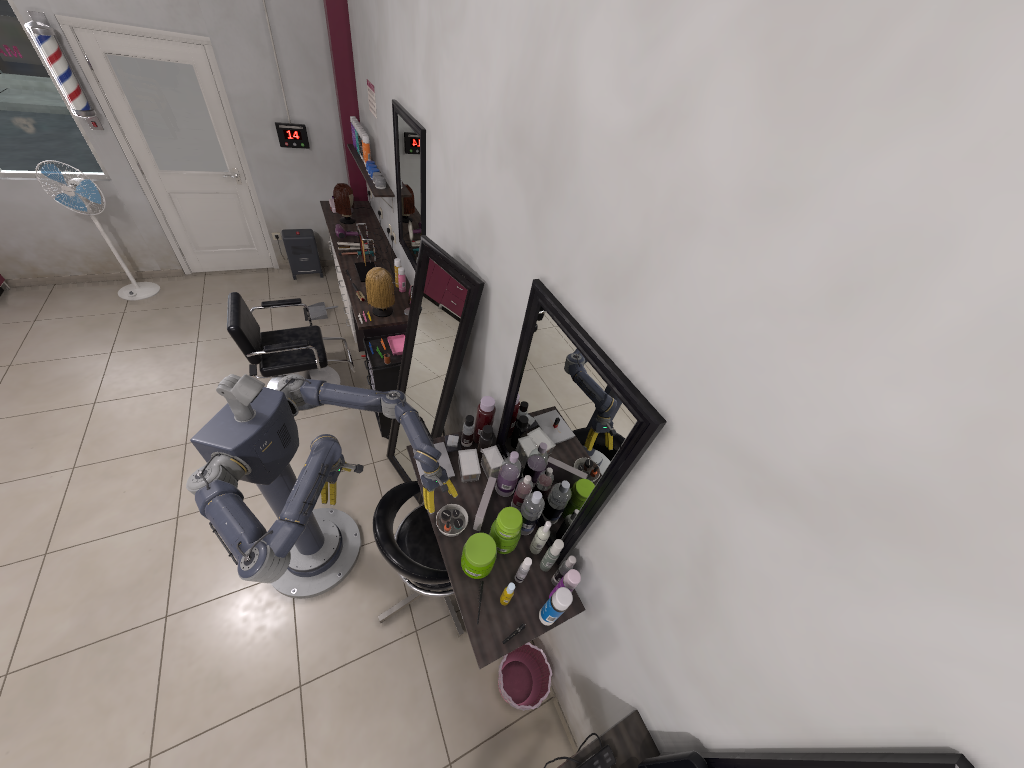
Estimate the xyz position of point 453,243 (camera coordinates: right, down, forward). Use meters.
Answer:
(-0.314, -0.754, 1.985)

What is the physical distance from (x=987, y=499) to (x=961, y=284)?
26.9 cm

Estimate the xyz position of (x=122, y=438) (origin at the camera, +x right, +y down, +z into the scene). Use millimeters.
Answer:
(-2804, 392, 2662)

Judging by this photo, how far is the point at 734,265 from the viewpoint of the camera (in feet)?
2.230

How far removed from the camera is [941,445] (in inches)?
19.18

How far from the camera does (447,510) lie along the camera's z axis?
5.293 ft

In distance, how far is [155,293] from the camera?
375.3 cm

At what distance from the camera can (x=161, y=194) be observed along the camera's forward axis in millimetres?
3539

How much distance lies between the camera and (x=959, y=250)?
1.444ft

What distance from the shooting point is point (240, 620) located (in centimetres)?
205.2

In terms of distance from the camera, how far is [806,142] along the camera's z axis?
0.549 m

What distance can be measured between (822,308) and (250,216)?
16.435ft

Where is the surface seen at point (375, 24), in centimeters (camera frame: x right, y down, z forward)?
(-91.0, -239.7, 246.6)

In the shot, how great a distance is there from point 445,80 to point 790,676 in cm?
231.0

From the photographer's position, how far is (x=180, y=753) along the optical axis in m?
1.684

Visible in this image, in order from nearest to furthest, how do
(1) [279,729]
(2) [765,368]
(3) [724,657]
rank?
1. (2) [765,368]
2. (3) [724,657]
3. (1) [279,729]

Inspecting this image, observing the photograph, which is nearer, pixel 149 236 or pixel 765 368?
pixel 765 368

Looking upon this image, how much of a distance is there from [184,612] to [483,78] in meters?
2.998

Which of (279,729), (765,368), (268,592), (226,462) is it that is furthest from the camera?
(268,592)

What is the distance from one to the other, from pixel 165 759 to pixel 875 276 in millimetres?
2994

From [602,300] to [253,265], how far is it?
476.7cm

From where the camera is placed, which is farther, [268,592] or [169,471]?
[169,471]

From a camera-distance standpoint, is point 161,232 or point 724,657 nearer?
point 724,657
